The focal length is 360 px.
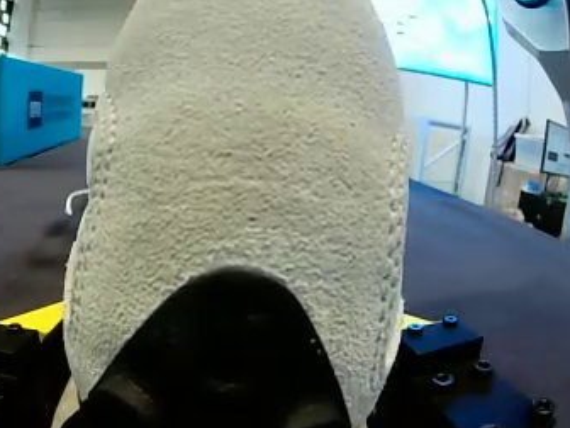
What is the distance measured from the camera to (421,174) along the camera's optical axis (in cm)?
338.1

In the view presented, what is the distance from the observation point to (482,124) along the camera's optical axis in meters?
2.986

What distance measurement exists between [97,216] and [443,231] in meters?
0.333

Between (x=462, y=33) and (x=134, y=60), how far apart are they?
228.8 cm

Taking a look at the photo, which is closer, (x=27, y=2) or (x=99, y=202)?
(x=99, y=202)

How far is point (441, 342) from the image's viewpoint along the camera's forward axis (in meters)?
0.075

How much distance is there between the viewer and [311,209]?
0.060 metres

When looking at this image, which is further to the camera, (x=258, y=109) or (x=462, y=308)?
(x=462, y=308)

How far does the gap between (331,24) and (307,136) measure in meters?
0.025

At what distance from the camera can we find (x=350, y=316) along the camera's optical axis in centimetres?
6.2

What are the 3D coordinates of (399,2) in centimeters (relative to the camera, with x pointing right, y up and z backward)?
(74.3, 121.0, -180.1)

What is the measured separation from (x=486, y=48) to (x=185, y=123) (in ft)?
7.675

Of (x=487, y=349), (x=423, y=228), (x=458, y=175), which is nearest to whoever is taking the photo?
(x=487, y=349)

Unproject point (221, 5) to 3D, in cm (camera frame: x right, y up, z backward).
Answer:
(-1.1, 4.0, -6.0)

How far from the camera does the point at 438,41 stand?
5.958 ft

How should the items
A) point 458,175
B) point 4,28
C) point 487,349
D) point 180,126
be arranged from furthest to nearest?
1. point 4,28
2. point 458,175
3. point 487,349
4. point 180,126

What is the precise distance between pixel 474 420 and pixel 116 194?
0.077m

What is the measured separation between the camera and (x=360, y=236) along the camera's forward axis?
0.063 meters

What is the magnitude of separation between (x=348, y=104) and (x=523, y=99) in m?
3.424

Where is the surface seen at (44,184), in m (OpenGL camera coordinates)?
(-0.240, 0.025, -0.303)

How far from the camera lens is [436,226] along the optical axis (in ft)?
1.141

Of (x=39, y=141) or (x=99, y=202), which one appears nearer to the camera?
(x=99, y=202)

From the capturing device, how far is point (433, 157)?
3295 millimetres
